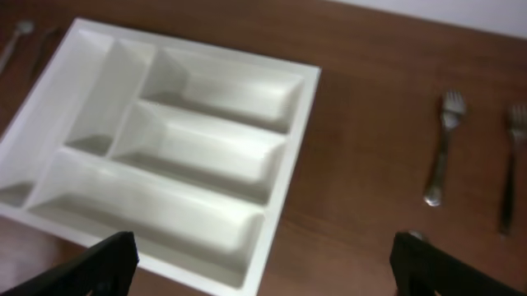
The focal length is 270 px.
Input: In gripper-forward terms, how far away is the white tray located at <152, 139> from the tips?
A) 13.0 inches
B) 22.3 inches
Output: A
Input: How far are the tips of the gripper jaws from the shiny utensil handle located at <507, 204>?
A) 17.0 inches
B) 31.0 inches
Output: A
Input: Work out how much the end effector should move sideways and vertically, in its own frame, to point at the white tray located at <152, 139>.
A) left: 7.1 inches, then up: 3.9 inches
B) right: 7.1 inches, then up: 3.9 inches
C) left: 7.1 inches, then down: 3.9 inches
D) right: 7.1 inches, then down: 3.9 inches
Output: C
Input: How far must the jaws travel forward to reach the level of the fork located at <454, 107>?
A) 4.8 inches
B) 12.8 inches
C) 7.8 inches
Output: B
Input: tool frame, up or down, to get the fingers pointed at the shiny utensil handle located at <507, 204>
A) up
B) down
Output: B
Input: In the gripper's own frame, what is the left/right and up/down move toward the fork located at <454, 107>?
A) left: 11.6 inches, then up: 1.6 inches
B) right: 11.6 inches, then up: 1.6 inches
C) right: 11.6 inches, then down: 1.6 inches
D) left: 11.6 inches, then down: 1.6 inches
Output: C
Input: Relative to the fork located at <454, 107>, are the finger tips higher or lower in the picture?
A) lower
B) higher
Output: A
